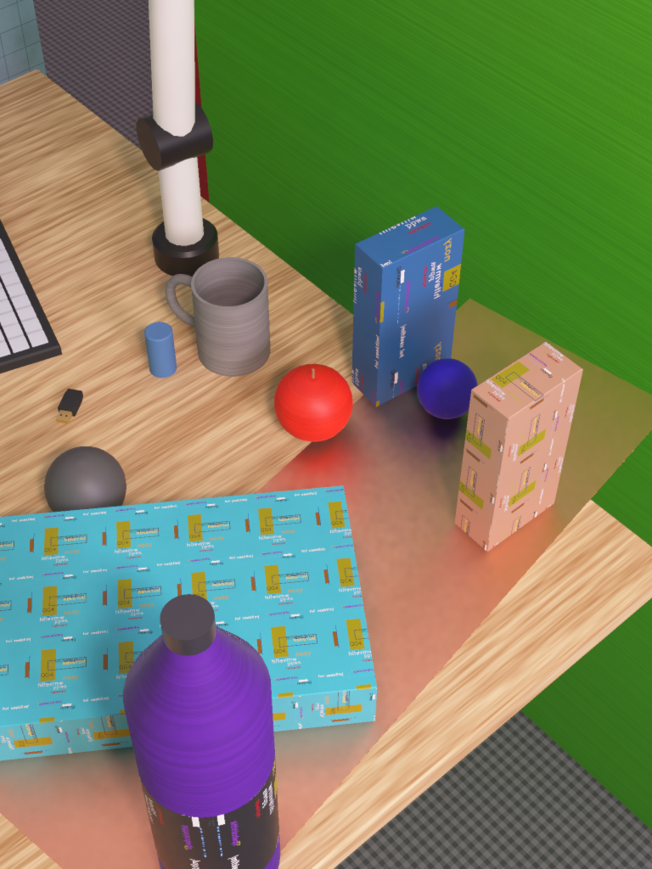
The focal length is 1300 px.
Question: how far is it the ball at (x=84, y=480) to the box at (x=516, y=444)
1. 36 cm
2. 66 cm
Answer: 1

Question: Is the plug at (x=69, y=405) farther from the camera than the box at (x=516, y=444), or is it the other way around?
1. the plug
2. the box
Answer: 1

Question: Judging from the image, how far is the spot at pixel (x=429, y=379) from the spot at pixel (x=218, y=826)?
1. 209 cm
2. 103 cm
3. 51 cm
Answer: 3

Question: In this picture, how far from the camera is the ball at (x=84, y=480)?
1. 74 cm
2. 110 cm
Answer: 2

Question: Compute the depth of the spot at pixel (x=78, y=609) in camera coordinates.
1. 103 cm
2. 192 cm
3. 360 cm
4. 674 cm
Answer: 1

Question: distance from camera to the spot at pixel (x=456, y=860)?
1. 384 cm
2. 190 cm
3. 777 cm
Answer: 2

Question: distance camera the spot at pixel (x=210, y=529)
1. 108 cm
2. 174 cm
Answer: 1

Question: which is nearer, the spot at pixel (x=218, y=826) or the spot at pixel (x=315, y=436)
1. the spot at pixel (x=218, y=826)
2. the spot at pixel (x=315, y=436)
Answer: 1

